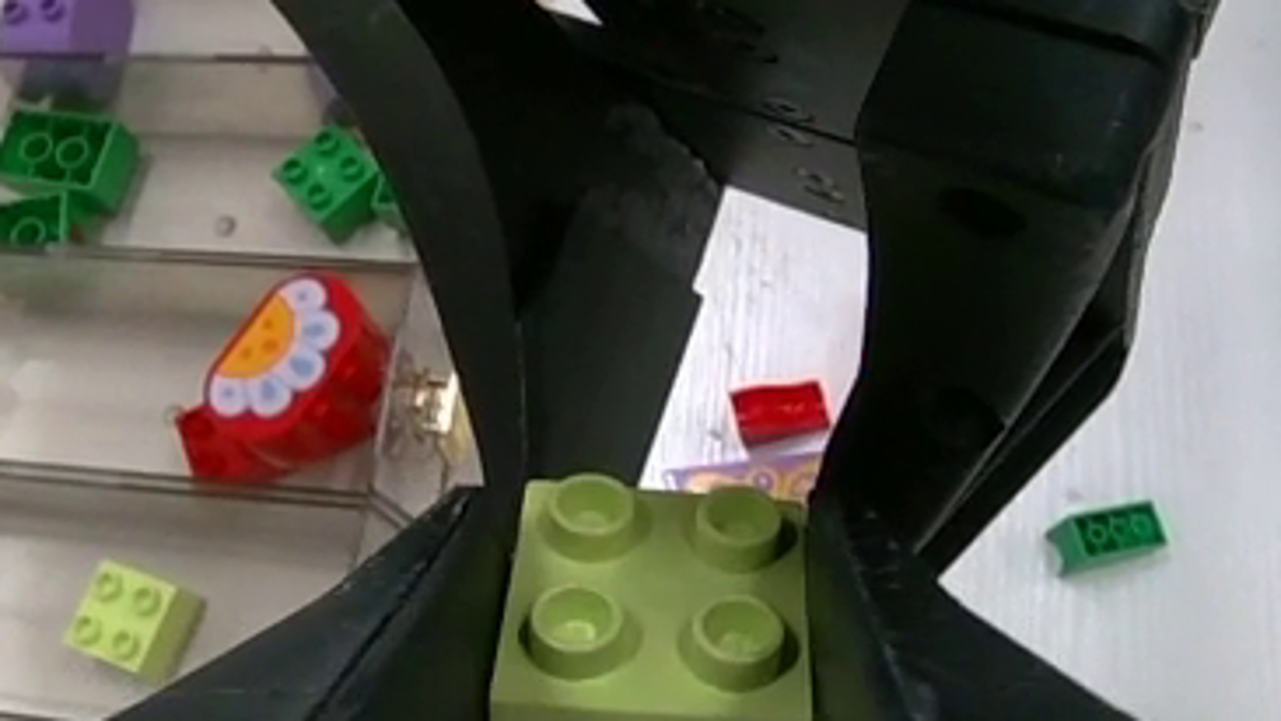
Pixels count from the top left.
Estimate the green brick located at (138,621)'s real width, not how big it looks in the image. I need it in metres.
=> Around 0.038 metres, I'd say.
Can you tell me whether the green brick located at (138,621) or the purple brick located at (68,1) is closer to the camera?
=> The green brick, I think.
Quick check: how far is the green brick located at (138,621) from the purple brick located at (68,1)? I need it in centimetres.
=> Just about 25.1 centimetres.
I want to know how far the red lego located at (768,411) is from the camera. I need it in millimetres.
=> Maybe 472 millimetres.
